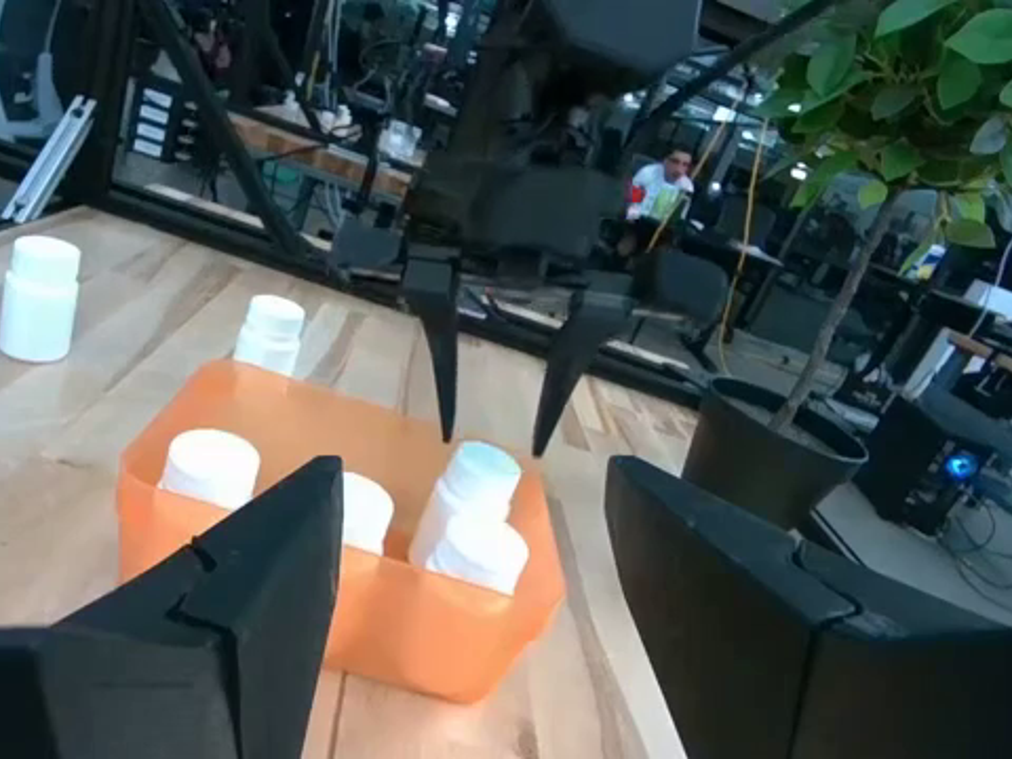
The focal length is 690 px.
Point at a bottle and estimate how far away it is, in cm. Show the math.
Pixel: (39, 306)
Endpoints: (31, 362), (47, 236)
Size in the image = sqrt((47 - 31)**2 + (362 - 236)**2) = 127 px
Actual size ~ 7.7 cm
Distance = focal length * actual size / size in the image = 690 * 7.7 / 127 = 41.8 cm
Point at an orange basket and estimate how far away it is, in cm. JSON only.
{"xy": [433, 633], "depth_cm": 27.8}
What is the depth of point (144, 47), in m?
0.676
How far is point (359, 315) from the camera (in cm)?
70.2
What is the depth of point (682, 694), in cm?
8.2
